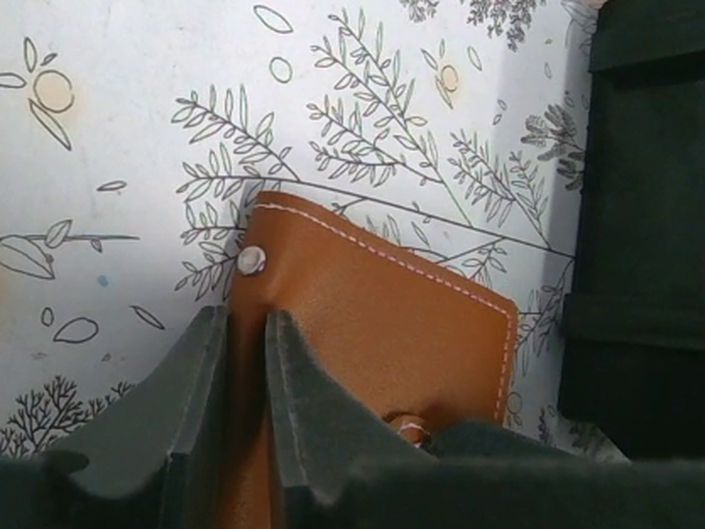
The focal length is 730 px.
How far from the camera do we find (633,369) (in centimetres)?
23.0

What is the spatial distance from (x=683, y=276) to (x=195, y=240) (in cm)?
14.5

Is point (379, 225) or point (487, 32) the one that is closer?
point (379, 225)

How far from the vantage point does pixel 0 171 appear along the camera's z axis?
11.8 cm

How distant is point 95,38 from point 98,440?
83mm

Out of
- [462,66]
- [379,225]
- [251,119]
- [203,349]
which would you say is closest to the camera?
[203,349]

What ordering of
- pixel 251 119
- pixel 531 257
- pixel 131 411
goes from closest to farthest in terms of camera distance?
pixel 131 411, pixel 251 119, pixel 531 257

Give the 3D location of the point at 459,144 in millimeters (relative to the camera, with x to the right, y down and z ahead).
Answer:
(29, -34, 210)

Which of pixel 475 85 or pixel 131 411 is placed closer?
pixel 131 411

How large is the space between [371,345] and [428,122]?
0.227ft

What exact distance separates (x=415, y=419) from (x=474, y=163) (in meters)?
0.082

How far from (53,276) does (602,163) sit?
0.188 metres

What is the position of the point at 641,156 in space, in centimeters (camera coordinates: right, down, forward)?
(9.0, -3.4, 24.0)

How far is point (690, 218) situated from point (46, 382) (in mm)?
183

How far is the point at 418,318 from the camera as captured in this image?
0.562 ft

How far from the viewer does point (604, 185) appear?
24.9 centimetres

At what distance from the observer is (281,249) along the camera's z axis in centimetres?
15.1

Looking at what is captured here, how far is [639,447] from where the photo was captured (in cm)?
22.7

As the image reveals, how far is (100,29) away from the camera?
130mm

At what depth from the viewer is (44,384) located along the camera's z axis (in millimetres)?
125

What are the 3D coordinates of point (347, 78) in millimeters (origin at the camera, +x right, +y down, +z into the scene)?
(-2, -46, 177)

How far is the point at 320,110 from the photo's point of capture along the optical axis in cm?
17.1

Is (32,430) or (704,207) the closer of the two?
(32,430)
